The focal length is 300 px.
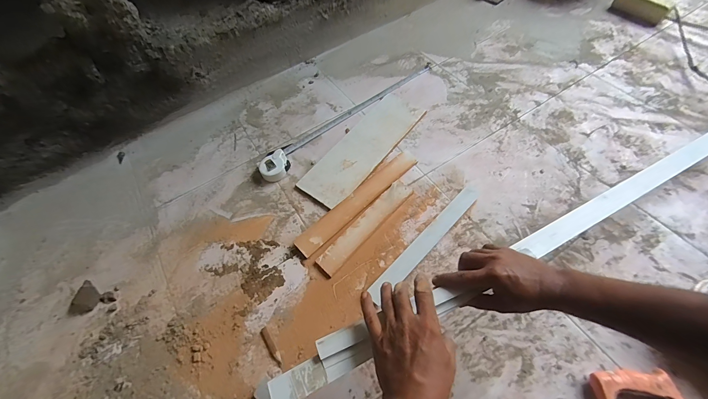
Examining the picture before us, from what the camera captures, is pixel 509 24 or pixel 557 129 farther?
pixel 509 24

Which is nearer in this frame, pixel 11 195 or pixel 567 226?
pixel 567 226

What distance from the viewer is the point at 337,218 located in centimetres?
66.9

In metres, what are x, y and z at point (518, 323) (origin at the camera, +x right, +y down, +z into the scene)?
(0.296, 0.223, 0.544)

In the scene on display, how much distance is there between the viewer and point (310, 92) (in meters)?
0.91

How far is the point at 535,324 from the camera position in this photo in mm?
539

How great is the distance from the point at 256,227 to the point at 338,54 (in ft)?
2.14

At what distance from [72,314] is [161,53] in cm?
62.2

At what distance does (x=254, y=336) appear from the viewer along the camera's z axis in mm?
565

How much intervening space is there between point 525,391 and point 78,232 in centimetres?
97.4

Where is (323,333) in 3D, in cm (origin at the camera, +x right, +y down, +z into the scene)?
(-5.7, 24.7, 55.9)

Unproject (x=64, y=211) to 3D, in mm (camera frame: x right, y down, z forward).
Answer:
(-707, 30, 742)

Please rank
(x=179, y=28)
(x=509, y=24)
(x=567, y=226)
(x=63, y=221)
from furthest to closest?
1. (x=509, y=24)
2. (x=179, y=28)
3. (x=63, y=221)
4. (x=567, y=226)

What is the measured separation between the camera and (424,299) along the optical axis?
36.4 centimetres

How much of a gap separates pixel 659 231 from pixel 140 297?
1065 mm

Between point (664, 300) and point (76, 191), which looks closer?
point (664, 300)

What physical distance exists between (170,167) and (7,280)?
0.40m

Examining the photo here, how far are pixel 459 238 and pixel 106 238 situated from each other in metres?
0.80

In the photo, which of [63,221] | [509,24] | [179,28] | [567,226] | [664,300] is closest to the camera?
[664,300]

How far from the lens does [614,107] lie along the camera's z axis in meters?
0.81

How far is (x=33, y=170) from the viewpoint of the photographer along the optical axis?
2.581 feet

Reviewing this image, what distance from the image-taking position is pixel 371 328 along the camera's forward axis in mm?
366

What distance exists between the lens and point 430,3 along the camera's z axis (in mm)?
1104
